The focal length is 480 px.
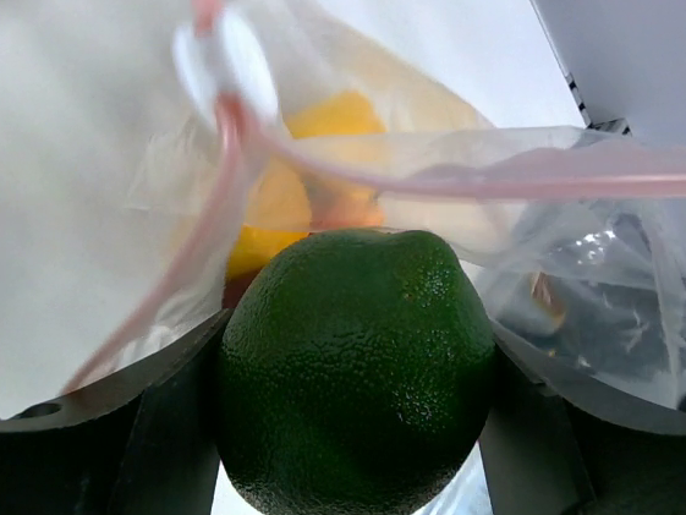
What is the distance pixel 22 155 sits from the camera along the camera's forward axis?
25.2 centimetres

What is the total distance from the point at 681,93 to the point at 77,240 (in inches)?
24.87

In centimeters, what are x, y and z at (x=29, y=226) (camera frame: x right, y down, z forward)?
(-16.3, -1.6, 25.2)

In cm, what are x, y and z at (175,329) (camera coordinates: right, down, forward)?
(-10.0, 4.3, 28.7)

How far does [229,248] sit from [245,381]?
0.190m

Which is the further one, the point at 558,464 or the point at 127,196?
the point at 127,196

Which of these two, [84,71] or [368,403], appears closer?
[368,403]

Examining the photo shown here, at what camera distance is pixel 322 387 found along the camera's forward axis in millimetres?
93

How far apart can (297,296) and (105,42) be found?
251 mm

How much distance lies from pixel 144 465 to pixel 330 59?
334mm

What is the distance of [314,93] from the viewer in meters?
0.351

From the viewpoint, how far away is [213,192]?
0.299 m

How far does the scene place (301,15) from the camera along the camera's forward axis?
347 mm

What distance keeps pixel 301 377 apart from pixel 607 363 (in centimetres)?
36.2

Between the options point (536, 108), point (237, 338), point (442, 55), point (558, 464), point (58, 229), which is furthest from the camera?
point (536, 108)

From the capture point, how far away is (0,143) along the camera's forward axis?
24.7cm

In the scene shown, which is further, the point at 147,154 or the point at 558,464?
the point at 147,154

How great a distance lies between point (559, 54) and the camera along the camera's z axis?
565 mm

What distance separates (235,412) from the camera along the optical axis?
0.104 meters

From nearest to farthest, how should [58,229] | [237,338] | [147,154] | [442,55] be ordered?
[237,338] < [58,229] < [147,154] < [442,55]

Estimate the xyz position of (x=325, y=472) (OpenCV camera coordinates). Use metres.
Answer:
(-0.003, 0.043, 0.094)

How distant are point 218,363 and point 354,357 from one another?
4.1 cm

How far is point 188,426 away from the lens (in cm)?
10.3
